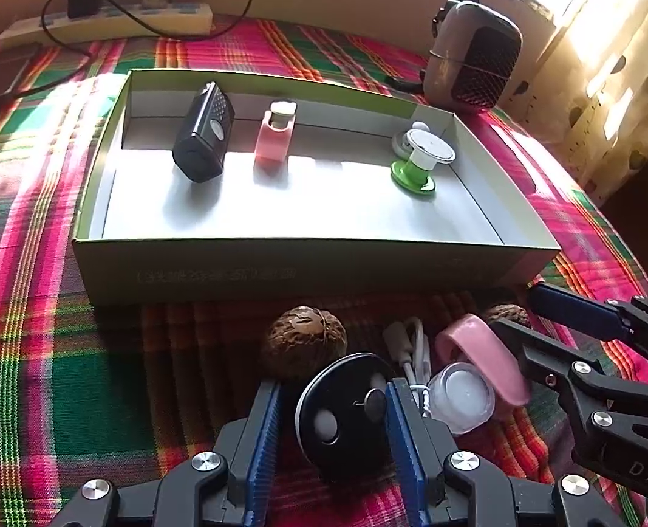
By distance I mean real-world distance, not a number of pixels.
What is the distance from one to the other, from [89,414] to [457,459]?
0.113 m

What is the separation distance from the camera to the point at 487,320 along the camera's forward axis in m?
0.157

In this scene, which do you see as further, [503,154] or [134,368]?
[503,154]

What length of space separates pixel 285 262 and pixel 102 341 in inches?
2.95

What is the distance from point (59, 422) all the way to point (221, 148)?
5.80 inches

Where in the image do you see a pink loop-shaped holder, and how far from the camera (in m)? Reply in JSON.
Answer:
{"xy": [486, 359], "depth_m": 0.139}

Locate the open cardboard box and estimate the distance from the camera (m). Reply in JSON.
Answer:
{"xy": [307, 265], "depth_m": 0.141}

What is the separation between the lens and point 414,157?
225mm

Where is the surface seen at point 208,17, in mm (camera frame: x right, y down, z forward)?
(-127, -274, 336)

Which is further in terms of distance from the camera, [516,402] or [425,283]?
[425,283]

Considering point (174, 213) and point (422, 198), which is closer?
point (174, 213)

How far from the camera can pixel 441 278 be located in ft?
0.582

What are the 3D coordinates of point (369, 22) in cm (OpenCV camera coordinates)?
(7.0, -39.1, 51.4)

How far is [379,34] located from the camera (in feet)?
1.753

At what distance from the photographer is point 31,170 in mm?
160

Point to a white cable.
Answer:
(398, 340)

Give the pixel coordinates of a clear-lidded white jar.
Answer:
(461, 396)

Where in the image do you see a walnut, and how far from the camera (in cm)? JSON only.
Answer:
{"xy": [304, 341], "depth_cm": 11.4}

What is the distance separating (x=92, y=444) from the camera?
0.094 meters

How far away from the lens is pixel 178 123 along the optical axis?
0.699 ft

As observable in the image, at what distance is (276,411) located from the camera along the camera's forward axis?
4.04 inches

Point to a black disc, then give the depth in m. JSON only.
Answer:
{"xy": [340, 417], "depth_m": 0.108}

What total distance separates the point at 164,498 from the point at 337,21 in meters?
0.615
